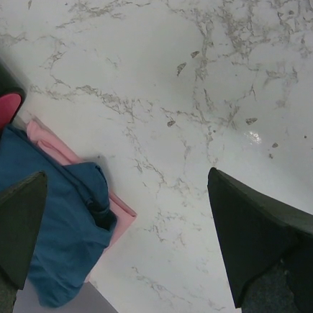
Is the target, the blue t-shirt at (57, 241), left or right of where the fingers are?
Left
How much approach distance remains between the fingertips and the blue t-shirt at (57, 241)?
6.6 cm
